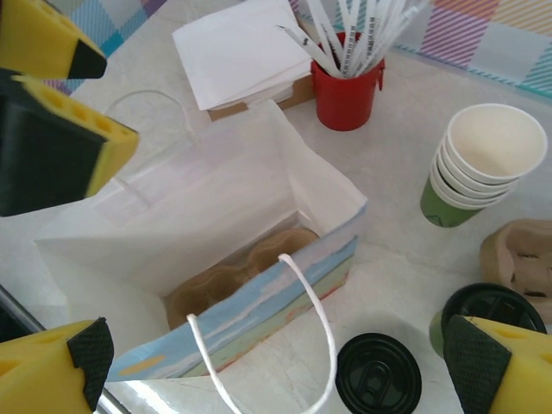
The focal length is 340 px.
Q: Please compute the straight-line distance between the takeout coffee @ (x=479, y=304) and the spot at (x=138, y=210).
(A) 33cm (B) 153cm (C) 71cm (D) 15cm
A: (A) 33cm
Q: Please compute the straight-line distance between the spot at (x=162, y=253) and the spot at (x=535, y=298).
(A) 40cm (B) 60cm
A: (A) 40cm
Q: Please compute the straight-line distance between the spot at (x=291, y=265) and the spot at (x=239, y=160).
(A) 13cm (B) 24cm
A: (A) 13cm
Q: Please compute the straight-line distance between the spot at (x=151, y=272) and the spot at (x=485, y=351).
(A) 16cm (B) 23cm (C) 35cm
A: (C) 35cm
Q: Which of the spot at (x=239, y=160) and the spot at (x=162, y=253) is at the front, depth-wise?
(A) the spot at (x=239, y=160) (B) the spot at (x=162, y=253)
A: (A) the spot at (x=239, y=160)
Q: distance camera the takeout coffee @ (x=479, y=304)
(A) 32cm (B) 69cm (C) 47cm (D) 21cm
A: (A) 32cm
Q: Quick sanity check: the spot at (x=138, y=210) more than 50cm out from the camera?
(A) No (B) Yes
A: (A) No
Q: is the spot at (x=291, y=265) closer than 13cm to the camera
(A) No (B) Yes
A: (A) No
